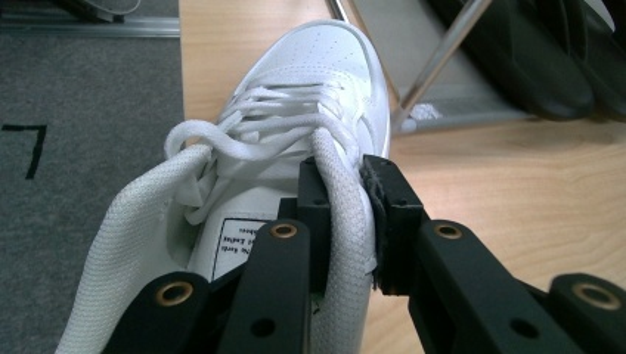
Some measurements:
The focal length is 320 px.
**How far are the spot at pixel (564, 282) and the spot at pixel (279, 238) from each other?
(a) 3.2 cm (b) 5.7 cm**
b

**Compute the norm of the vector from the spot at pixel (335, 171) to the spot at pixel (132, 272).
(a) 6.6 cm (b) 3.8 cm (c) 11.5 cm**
a

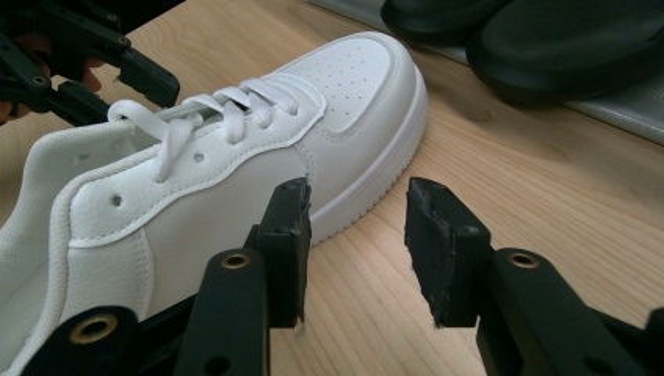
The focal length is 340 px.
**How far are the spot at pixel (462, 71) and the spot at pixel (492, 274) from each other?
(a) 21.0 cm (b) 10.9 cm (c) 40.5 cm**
a

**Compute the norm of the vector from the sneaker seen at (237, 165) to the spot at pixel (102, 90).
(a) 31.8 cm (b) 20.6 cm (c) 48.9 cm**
a

